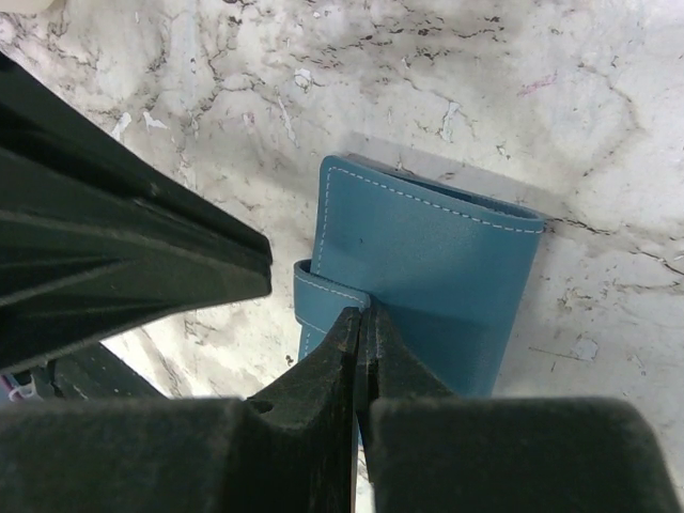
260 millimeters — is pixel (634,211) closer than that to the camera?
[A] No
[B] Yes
B

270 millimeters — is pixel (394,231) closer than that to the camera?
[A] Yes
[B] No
A

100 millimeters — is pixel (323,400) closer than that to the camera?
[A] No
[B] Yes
B

